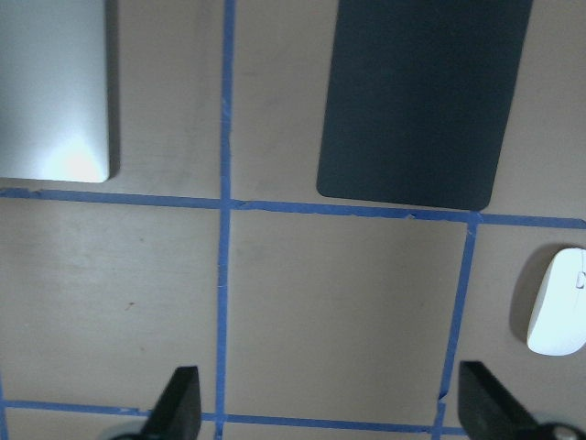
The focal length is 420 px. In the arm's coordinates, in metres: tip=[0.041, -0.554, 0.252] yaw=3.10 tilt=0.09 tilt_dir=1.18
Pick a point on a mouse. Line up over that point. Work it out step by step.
Mouse: at (556, 334)
Going straight down, the gripper lands at: (316, 233)
Offset right in the picture ≈ 0.239 m
Offset up in the picture ≈ -0.105 m
Picture right, in the arm's axes = (cos(yaw), sin(yaw)) = (cos(3.10), sin(3.10)) = (-0.999, 0.042)
Picture up, in the arm's axes = (-sin(yaw), cos(yaw)) = (-0.042, -0.999)
Move = offset right × picture right + offset up × picture up = 0.239 × (-0.999, 0.042) + (-0.105) × (-0.042, -0.999) = (-0.234, 0.115) m
Target = tip + move = (0.041, -0.554) + (-0.234, 0.115) = (-0.193, -0.439) m
Distance to move = √((-0.234)² + 0.115²) = 0.261 m
Lined up to begin with (within 0.02 m)? 0.261 ≥ 0.02, so no
